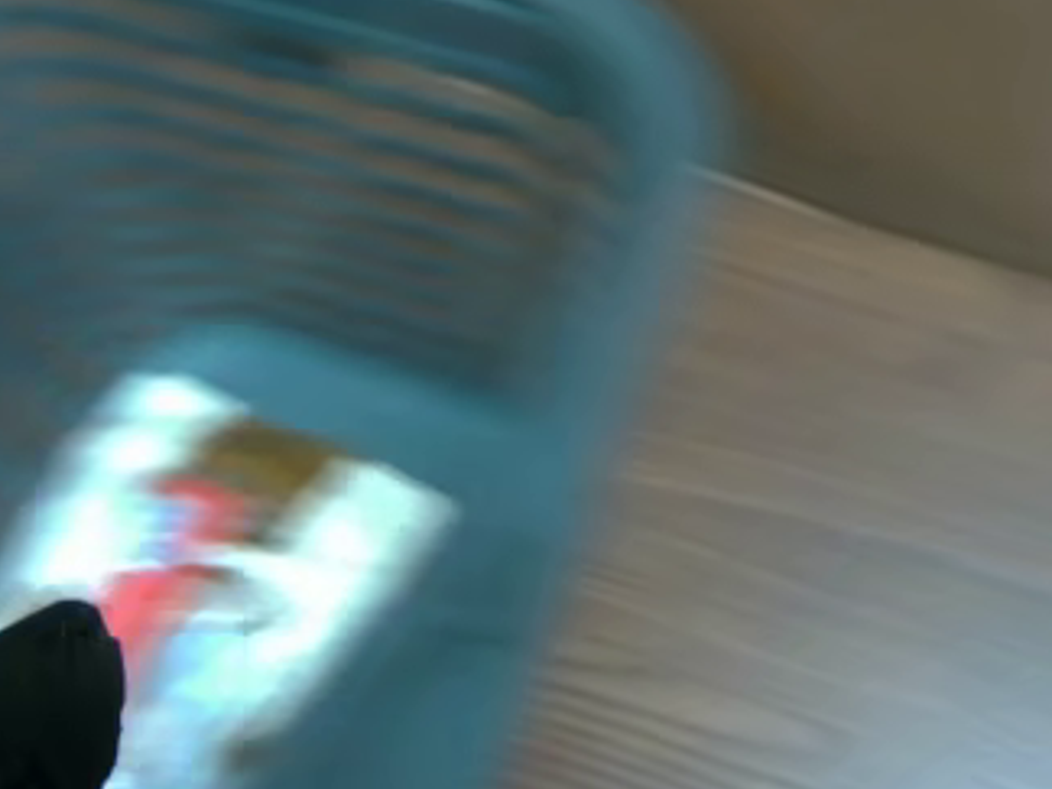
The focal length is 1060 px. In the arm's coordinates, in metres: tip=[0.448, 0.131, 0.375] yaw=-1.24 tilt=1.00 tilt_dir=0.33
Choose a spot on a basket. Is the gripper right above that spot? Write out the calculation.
Basket: pixel (92, 118)
Where the gripper would land: below the picture
Offset right in the picture ≈ -0.213 m
Offset up in the picture ≈ 0.237 m
Picture right, in the arm's axes = (cos(yaw), sin(yaw)) = (cos(-1.24), sin(-1.24)) = (0.325, -0.946)
Picture up, in the arm's axes = (-sin(yaw), cos(yaw)) = (0.946, 0.325)
Move = offset right × picture right + offset up × picture up = -0.213 × (0.325, -0.946) + 0.237 × (0.946, 0.325) = (0.155, 0.279) m
Goal = tip + move = (0.448, 0.131) + (0.155, 0.279) = (0.603, 0.410) m
Distance to move = √(0.155² + 0.279²) = 0.319 m
Lined up (within 0.02 m)? 0.319 ≥ 0.02, so no
